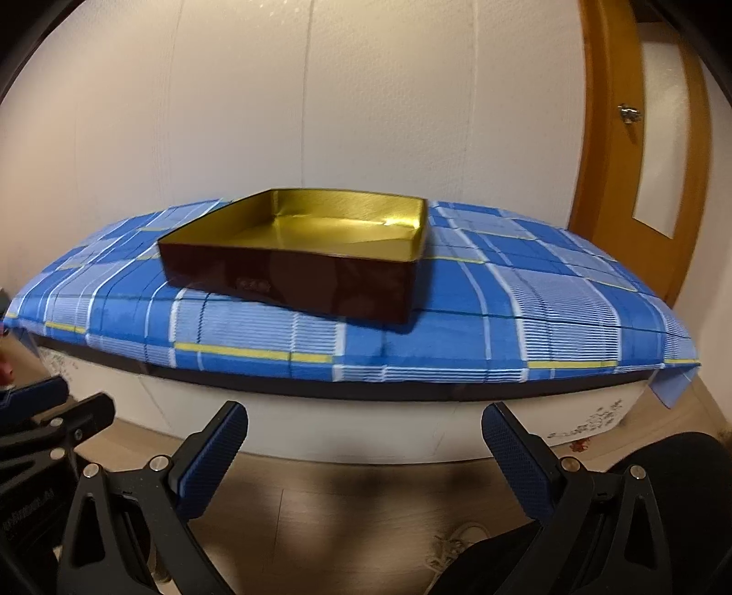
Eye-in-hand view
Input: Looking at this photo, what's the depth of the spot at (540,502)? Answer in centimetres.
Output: 6.0 centimetres
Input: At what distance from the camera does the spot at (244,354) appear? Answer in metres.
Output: 0.241 metres
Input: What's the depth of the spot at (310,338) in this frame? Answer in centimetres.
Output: 24.2 centimetres
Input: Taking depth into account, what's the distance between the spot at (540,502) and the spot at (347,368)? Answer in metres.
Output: 0.195 metres
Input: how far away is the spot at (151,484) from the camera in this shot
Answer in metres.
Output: 0.052 metres
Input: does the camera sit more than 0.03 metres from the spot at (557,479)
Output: yes
